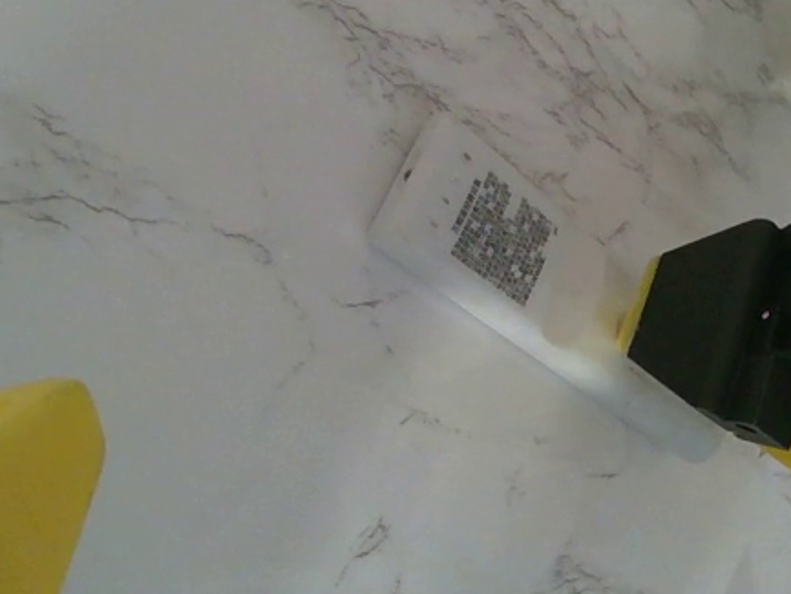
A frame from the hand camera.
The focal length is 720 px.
L/R offset to the remote at column 497, row 240 (cm; positive means left):
-1.3
